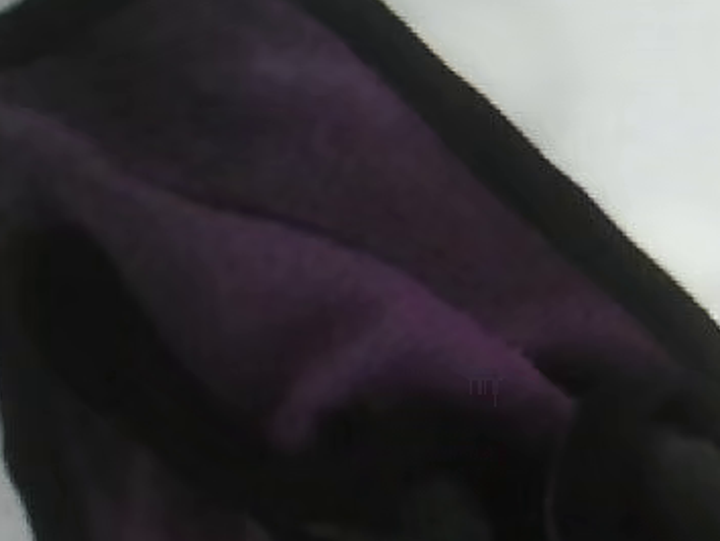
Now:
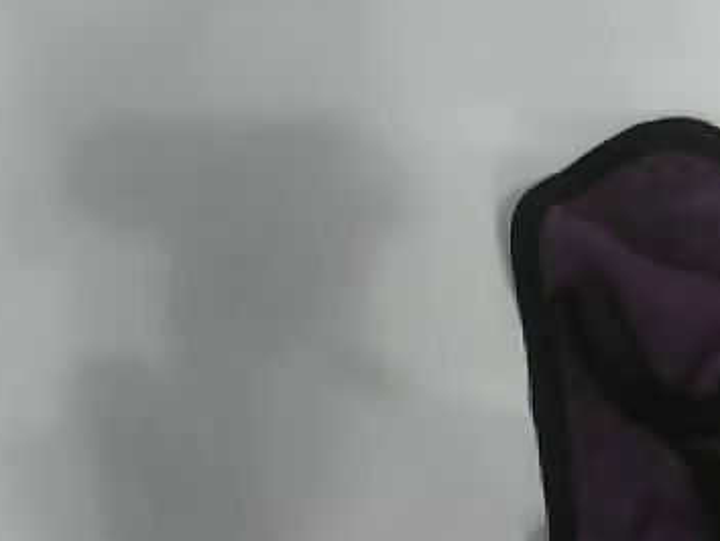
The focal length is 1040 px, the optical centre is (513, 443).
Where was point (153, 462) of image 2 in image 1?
out of view
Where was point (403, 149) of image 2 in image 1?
out of view
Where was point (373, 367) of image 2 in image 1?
out of view
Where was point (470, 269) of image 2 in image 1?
out of view
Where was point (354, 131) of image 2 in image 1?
out of view
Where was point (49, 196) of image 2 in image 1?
out of view
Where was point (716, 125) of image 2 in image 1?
out of view
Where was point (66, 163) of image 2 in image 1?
out of view
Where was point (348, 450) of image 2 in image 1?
out of view
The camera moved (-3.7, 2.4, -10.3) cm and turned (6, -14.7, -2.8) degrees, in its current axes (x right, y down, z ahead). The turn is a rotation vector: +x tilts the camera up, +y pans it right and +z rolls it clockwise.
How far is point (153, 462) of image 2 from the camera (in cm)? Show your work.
In image 1: out of view, so can't triangulate
Depth by eye ≈ 28.8 cm
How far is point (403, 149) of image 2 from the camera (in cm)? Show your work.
In image 1: out of view, so can't triangulate
Depth by eye ≈ 26.9 cm
